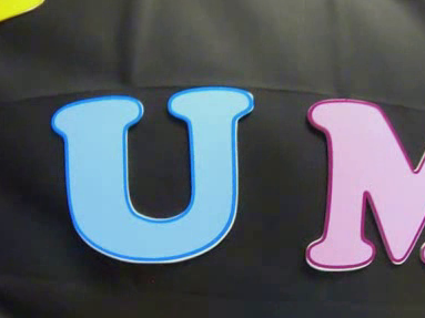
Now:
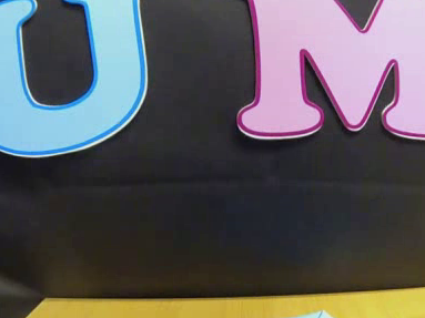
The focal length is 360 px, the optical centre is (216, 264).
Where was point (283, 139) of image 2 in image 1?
[340, 270]
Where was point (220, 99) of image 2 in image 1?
[292, 227]
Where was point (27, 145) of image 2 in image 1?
[122, 249]
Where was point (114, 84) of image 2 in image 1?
[208, 208]
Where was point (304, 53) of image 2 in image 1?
[366, 194]
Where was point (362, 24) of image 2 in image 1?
[415, 164]
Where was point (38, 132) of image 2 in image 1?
[134, 239]
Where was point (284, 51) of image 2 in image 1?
[351, 192]
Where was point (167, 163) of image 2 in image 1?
[241, 280]
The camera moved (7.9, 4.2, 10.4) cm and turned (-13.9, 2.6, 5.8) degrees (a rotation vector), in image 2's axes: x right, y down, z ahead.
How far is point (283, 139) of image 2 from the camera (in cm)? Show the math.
Same point in image 1: (340, 270)
Lens distortion: too large to triangulate
Depth by eye ≈ 44.8 cm
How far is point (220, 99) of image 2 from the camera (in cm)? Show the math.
Same point in image 1: (292, 227)
Lens distortion: too large to triangulate
Depth by eye ≈ 41.9 cm
